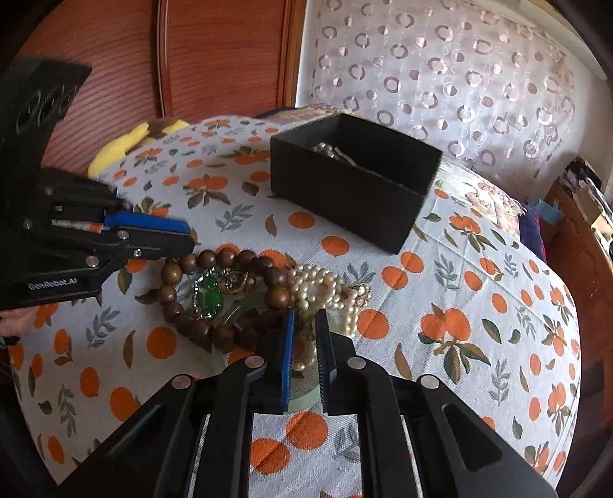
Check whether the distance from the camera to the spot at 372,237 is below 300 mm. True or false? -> True
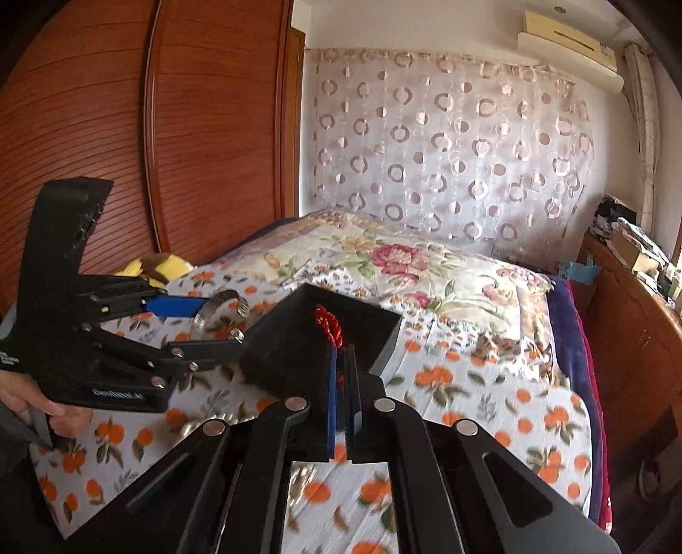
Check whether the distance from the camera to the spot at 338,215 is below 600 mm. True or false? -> False
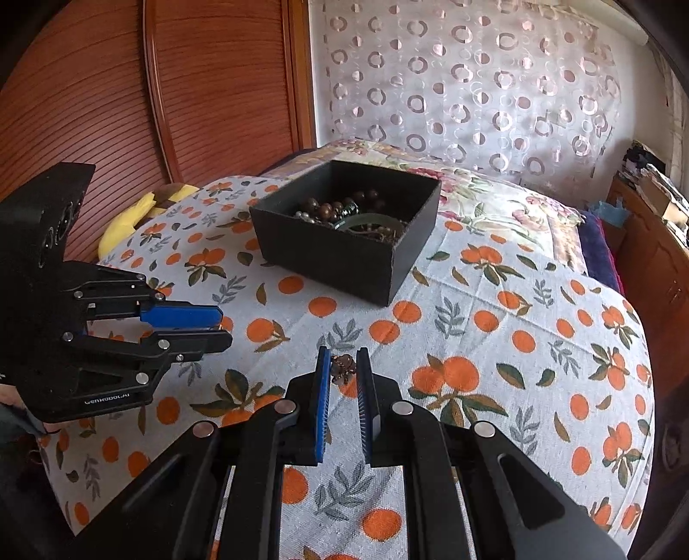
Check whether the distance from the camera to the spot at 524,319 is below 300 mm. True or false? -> True
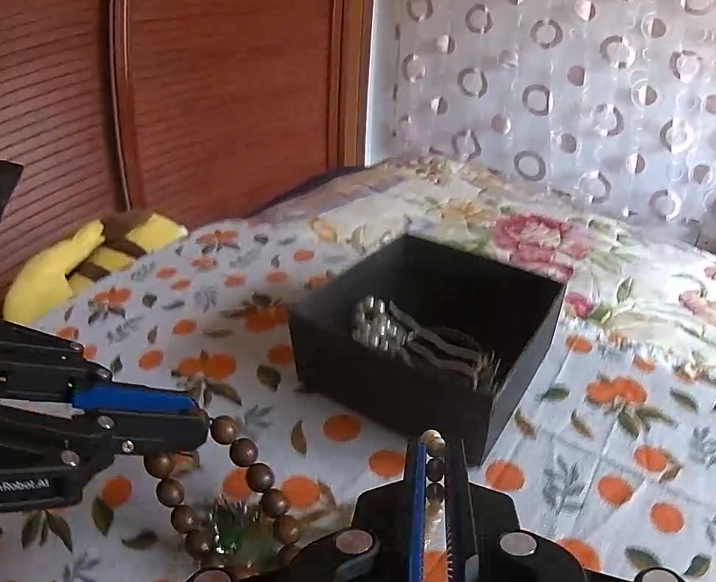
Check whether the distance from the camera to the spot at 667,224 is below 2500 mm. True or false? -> True
